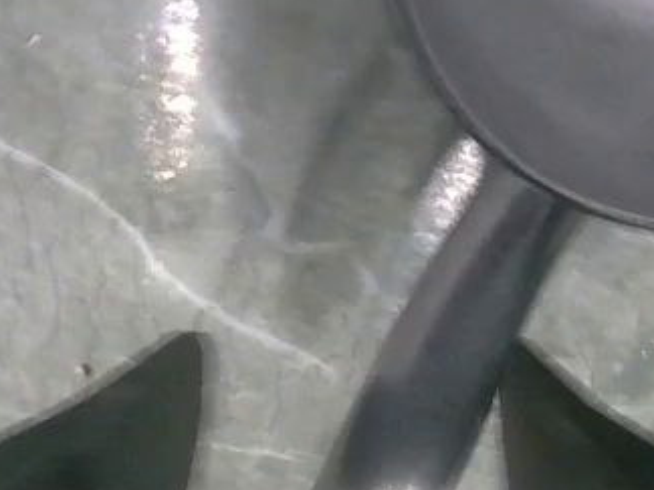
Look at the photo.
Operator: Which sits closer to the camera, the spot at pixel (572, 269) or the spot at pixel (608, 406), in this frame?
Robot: The spot at pixel (572, 269) is in front.
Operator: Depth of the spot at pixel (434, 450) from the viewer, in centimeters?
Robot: About 12.9 centimeters.
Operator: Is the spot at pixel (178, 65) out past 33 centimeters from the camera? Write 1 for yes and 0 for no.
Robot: 0
